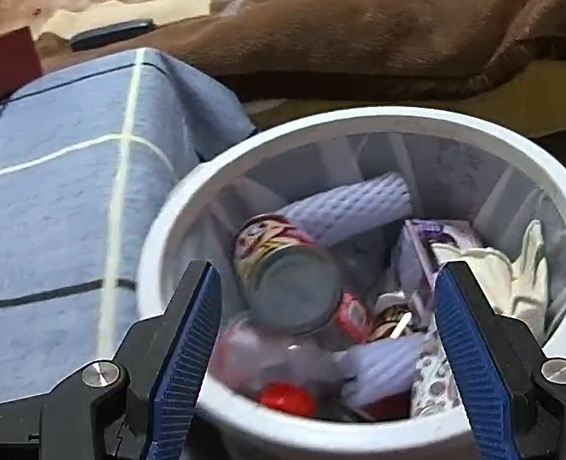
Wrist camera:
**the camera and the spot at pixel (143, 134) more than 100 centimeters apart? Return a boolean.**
false

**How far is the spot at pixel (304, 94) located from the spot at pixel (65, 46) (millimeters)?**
About 436 millimeters.

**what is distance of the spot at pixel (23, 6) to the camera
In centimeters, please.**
Looks like 92.5 centimeters.

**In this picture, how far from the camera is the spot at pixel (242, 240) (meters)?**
About 0.298 meters.

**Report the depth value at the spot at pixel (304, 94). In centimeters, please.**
Its depth is about 66.6 centimeters.

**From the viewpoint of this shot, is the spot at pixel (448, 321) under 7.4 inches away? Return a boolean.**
true

